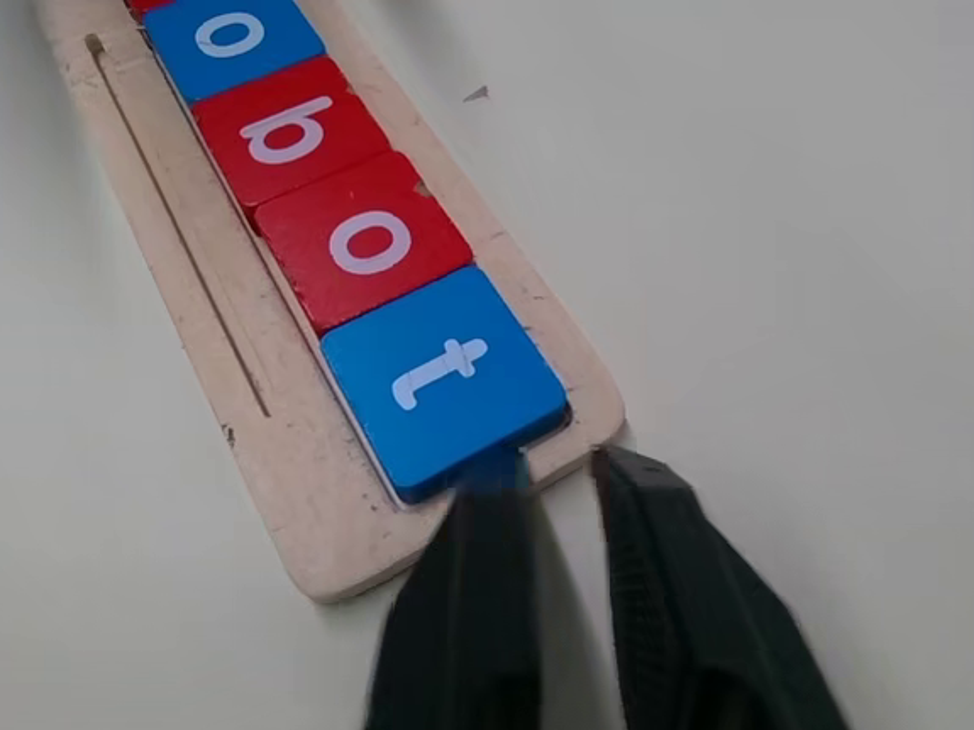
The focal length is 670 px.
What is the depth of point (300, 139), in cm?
13.1
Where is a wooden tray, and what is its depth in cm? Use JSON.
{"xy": [337, 529], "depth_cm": 10.4}
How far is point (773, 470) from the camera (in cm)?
11.4
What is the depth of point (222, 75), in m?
0.14
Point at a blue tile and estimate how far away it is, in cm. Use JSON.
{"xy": [442, 380], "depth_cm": 11.0}
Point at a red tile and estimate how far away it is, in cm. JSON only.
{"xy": [359, 237], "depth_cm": 12.1}
